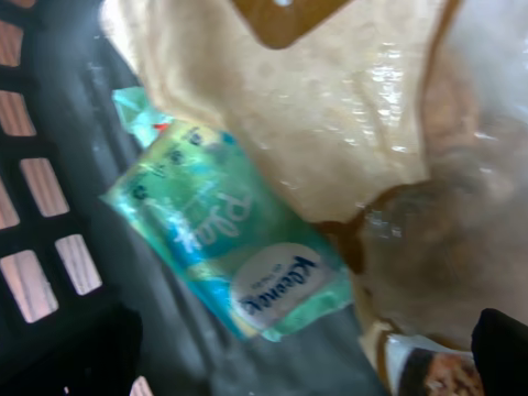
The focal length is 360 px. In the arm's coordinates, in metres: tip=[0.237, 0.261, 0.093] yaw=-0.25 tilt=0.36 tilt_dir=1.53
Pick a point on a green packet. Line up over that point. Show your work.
Green packet: pixel (256, 264)
Spot straight below the gripper: (307, 288)
Offset right in the image ≈ -0.016 m
Offset up in the image ≈ 0.009 m
Image right, in the arm's axes = (cos(yaw), sin(yaw)) = (cos(-0.25), sin(-0.25)) = (0.969, -0.247)
Image up, in the arm's axes = (-sin(yaw), cos(yaw)) = (0.247, 0.969)
Move = offset right * image right + offset up * image up = -0.016 * (0.969, -0.247) + 0.009 * (0.247, 0.969) = (-0.013, 0.013) m
New position = tip + move = (0.237, 0.261) + (-0.013, 0.013) = (0.224, 0.274) m
Distance to move = sqrt((-0.013)^2 + 0.013^2) = 0.018 m
Lined up before the move (within 0.02 m)? 0.018 < 0.02, so yes
